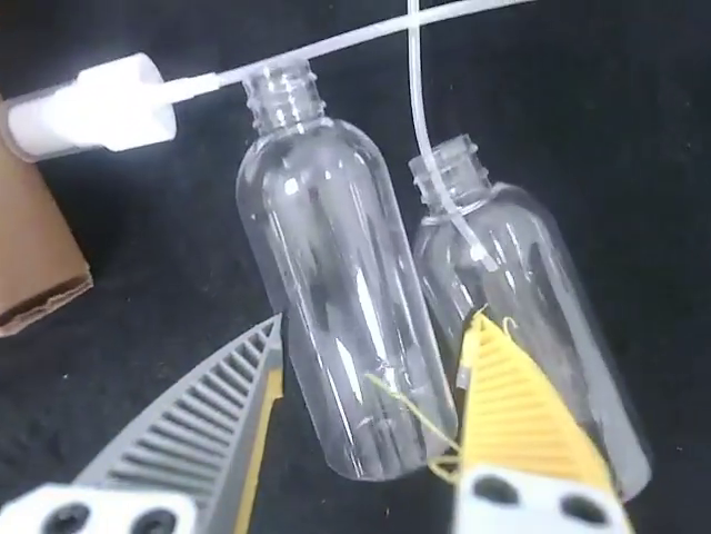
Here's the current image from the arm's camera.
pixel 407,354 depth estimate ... 12.6 cm
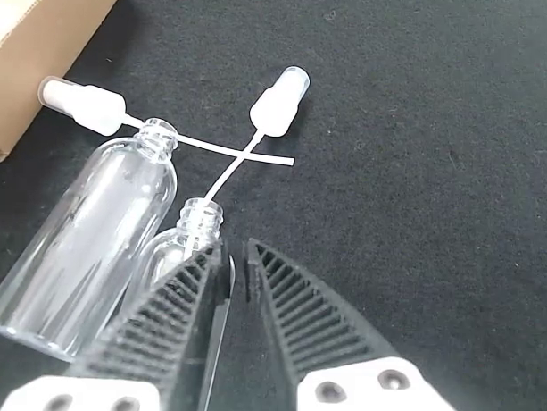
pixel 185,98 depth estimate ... 23.9 cm
